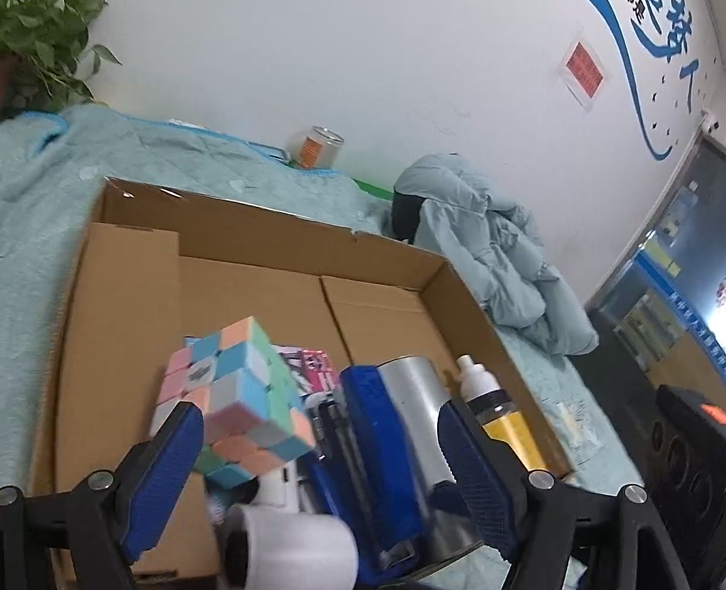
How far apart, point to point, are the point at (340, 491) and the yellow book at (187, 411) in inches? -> Not in view
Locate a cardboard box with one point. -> (258, 224)
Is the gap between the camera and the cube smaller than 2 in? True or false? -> False
